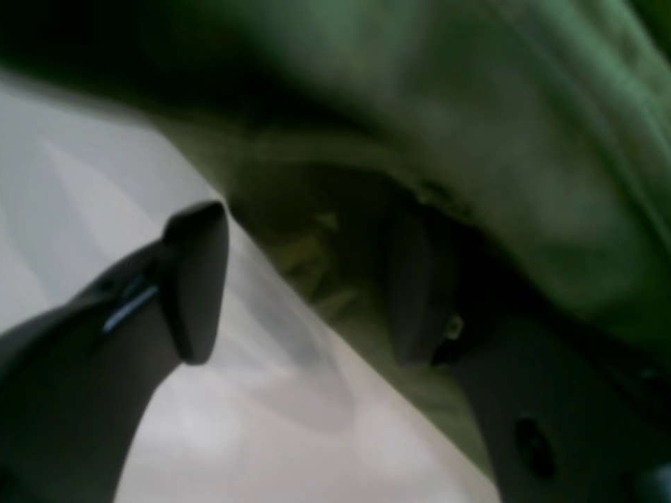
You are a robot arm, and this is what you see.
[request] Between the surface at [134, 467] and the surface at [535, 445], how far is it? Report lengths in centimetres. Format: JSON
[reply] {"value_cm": 12.6}
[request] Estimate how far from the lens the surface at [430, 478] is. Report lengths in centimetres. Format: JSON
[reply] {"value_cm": 12.2}
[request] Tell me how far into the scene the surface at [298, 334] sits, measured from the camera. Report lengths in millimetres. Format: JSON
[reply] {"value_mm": 117}
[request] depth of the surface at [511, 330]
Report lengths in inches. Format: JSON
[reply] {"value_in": 2.9}
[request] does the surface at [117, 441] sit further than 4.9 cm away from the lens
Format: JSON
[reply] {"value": true}
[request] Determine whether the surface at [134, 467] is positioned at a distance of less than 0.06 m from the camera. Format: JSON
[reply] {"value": false}
